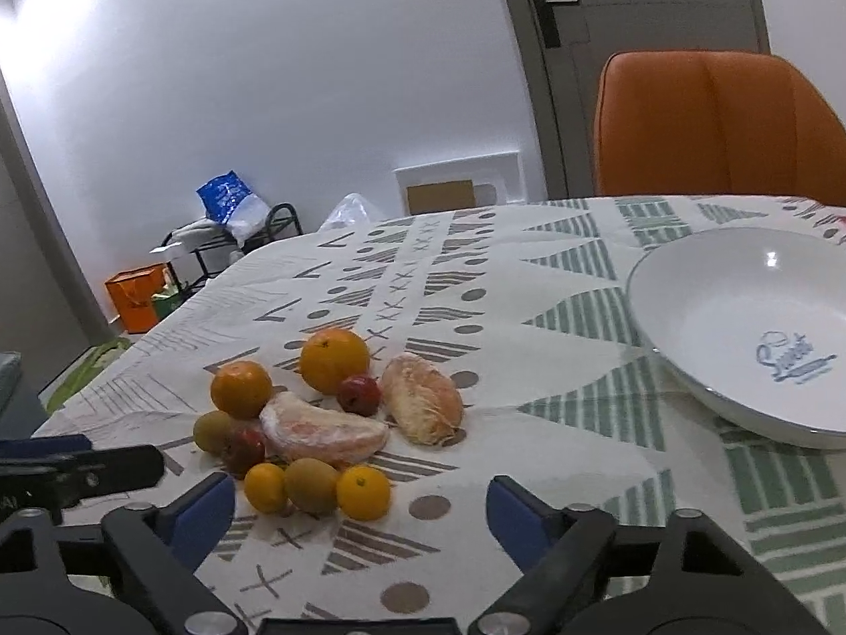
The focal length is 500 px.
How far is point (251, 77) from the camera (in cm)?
168.2
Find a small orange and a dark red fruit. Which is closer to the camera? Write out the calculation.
Small orange: pixel (364, 492), depth ≈ 21.0 cm
Dark red fruit: pixel (357, 395), depth ≈ 27.4 cm
Comparison: 21.0 < 27.4
Answer: small orange
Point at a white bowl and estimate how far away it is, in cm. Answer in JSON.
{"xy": [766, 322], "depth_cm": 22.6}
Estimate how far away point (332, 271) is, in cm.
47.5
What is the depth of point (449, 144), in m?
1.60
